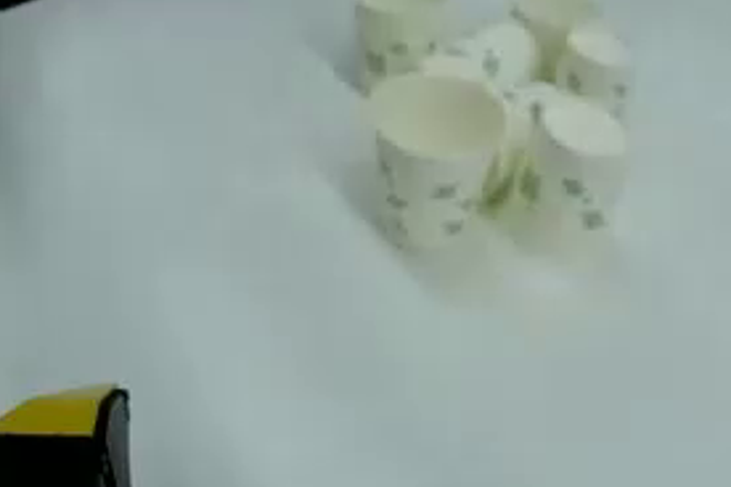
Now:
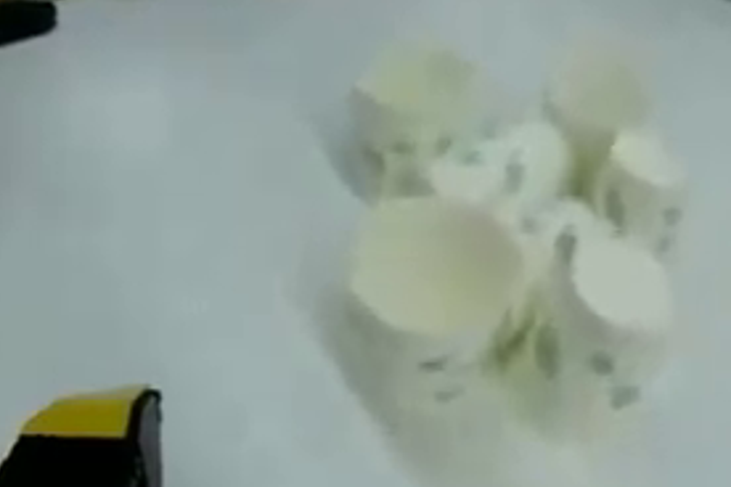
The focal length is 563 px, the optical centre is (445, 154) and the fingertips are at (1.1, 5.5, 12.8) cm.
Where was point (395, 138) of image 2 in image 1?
[392, 41]
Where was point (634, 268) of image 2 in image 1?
[594, 119]
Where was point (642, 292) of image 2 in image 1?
[599, 133]
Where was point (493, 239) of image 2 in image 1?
[482, 99]
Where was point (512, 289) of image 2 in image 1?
[498, 139]
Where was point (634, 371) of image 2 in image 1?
[599, 198]
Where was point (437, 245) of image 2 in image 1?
[439, 103]
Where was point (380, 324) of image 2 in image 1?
[403, 155]
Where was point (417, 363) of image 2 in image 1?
[432, 188]
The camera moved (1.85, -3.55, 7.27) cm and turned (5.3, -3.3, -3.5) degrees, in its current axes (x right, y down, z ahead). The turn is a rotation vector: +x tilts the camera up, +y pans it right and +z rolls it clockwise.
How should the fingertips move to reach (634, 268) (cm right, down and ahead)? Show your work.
Same point in image 1: (594, 119)
Lens distortion: too large to triangulate
Depth by eye ~ 22.8 cm
Right of the camera ~ 8.1 cm
Down from the camera ~ 4.9 cm
From the fingertips = (right, down, depth) - fingertips = (8.1, 4.9, 22.8) - (1.1, 5.5, 12.8) = (7.0, -0.6, 10.0) cm
If I closed now, would that point be between the fingertips? no
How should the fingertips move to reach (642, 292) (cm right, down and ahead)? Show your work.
Same point in image 1: (599, 133)
Lens distortion: too large to triangulate
Depth by eye ~ 21.8 cm
Right of the camera ~ 8.1 cm
Down from the camera ~ 5.7 cm
From the fingertips = (right, down, depth) - fingertips = (8.1, 5.7, 21.8) - (1.1, 5.5, 12.8) = (7.0, 0.2, 9.0) cm
If I closed now, would that point be between the fingertips? no
